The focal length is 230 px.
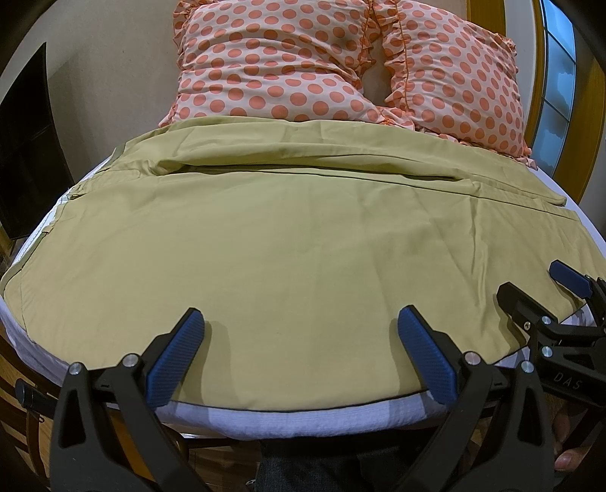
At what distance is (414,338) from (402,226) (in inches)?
3.85

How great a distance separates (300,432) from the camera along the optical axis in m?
0.08

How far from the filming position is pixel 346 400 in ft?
0.28

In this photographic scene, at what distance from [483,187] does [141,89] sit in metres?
0.82

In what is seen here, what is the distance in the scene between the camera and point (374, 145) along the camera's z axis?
0.29m

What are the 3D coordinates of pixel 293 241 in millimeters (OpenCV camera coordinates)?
(-6, -5, 156)

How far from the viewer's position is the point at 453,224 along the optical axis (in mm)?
166

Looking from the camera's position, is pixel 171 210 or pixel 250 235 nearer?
pixel 250 235

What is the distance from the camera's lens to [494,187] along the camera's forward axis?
22.3 centimetres

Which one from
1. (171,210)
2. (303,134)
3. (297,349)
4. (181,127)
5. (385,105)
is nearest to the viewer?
(297,349)

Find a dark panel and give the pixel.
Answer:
(26, 151)

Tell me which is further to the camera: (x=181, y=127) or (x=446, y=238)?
(x=181, y=127)

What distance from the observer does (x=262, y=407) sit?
0.271ft

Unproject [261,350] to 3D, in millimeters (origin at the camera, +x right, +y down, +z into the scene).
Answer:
(-19, 49, 103)

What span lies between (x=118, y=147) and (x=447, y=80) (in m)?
0.69

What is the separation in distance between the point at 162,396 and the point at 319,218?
15.0cm

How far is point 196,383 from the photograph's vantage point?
0.288 feet

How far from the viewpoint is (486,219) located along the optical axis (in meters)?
0.18
